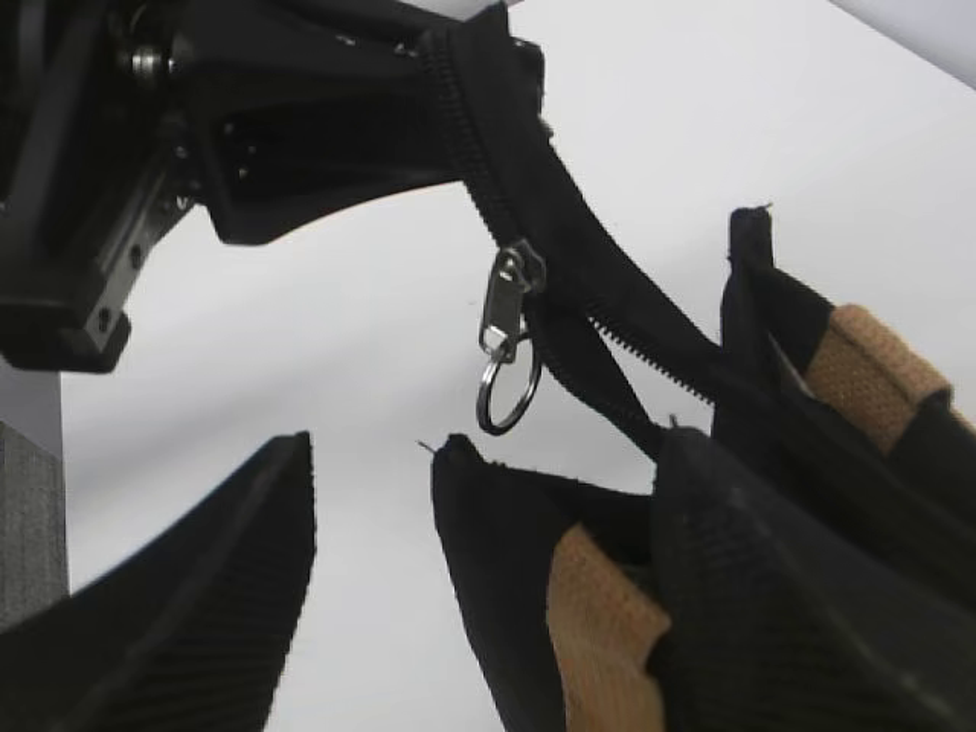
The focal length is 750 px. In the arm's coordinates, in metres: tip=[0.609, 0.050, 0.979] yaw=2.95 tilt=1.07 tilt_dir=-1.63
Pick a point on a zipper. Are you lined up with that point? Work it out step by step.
Zipper: at (504, 200)
Where the gripper would land, going straight down: (605, 718)
Offset right in the picture: about 0.006 m, after correcting for the viewing angle (in raw pixels, the point is left of the landing spot)
Offset up in the picture: about 0.062 m
Picture right, in the arm's axes = (cos(yaw), sin(yaw)) = (cos(2.95), sin(2.95)) = (-0.982, 0.190)
Picture up, in the arm's axes = (-sin(yaw), cos(yaw)) = (-0.190, -0.982)
Move = offset right * picture right + offset up * picture up = 0.006 * (-0.982, 0.190) + 0.062 * (-0.190, -0.982) = (-0.018, -0.060) m
Goal = tip + move = (0.609, 0.050) + (-0.018, -0.060) = (0.591, -0.010) m
Length of the move = sqrt((-0.018)^2 + (-0.060)^2) = 0.063 m
Lined up (within 0.02 m)? 0.063 >= 0.02, so no
